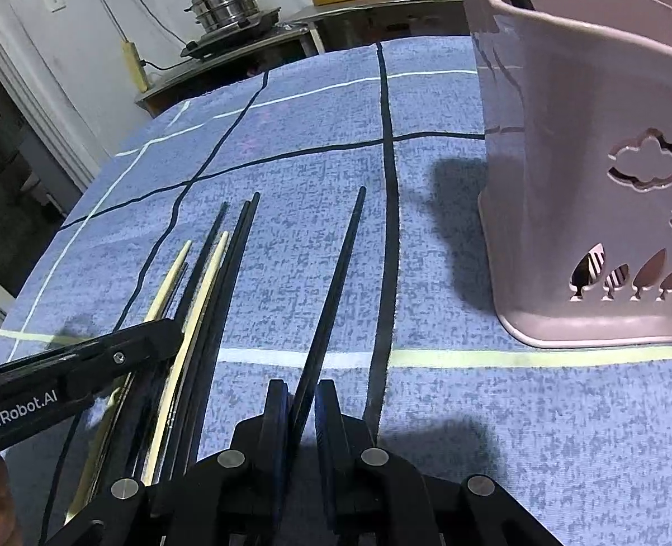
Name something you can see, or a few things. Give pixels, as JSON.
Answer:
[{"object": "pink utensil basket", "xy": [607, 166]}]

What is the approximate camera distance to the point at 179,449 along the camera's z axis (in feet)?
0.388

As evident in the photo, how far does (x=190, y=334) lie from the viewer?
0.158m

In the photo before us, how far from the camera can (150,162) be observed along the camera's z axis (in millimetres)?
348

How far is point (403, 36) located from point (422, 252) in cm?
140.8

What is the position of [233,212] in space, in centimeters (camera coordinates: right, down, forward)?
(-6.7, -4.1, 21.9)

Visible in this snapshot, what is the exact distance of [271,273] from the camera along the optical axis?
0.171 metres

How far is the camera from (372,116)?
10.01 inches

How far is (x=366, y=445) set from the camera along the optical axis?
0.272 ft

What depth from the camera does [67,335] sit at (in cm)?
19.2

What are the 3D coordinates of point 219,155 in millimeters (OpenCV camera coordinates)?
(-103, -109, 290)

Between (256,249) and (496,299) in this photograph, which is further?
(256,249)

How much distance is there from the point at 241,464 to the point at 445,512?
0.049 metres

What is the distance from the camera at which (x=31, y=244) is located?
2235mm

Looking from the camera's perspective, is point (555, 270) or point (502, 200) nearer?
point (555, 270)

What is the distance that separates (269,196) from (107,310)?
0.440 ft

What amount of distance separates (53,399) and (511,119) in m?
0.158

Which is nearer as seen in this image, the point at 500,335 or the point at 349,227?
the point at 500,335
